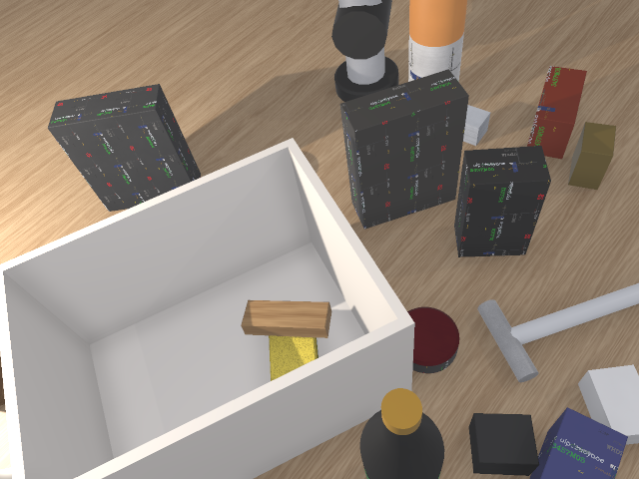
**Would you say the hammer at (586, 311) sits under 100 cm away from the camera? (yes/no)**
yes

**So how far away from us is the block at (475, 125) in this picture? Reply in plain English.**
I'd say 89.9 cm.

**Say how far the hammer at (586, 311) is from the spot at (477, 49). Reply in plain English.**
Roughly 60.4 cm in a straight line.

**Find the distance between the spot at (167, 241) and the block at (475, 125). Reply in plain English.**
It comes to 54.2 cm.

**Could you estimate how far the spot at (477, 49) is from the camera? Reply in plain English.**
It's 107.6 cm away.

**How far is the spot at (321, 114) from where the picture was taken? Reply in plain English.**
Its depth is about 102.7 cm.

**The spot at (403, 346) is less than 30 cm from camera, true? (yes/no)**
no

